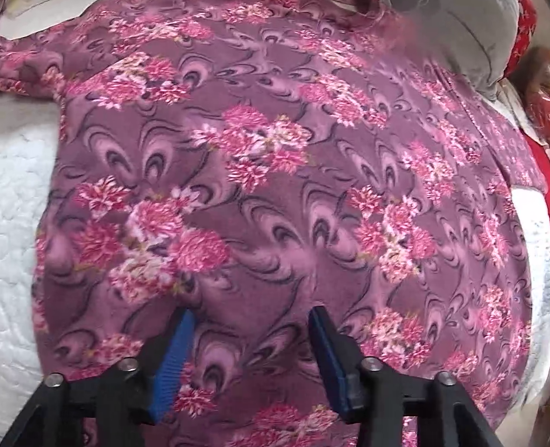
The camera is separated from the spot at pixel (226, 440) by 89 mm.
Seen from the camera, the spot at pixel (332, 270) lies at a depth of 127 mm.
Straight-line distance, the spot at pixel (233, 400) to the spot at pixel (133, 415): 58 mm.
